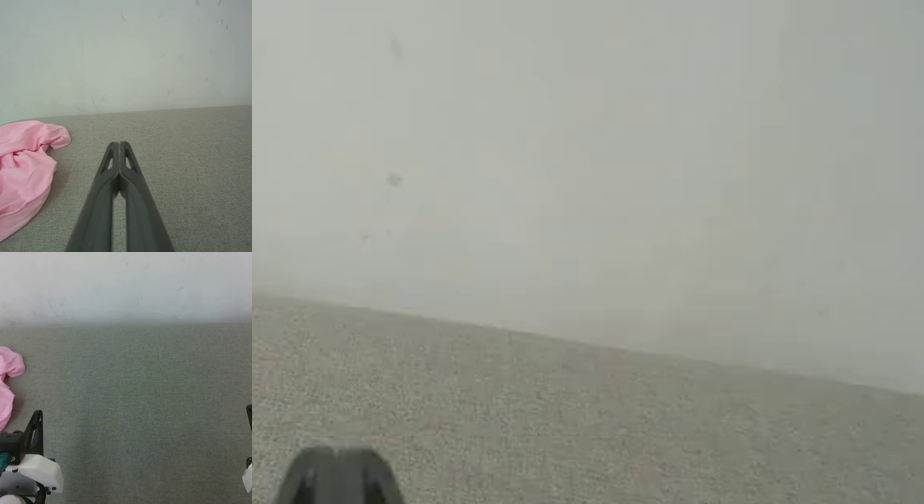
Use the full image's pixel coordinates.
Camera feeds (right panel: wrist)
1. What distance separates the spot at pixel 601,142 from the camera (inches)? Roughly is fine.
Estimated at 23 in.
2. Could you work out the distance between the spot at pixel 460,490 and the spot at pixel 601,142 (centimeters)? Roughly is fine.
My estimate is 31 cm.
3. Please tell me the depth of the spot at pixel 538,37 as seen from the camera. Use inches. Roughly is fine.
The spot at pixel 538,37 sits about 21 in away.
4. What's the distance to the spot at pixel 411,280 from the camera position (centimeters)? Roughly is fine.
I'd say 61 cm.
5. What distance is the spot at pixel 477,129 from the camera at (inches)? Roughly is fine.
It's 22 in away.
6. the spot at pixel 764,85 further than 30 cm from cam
yep
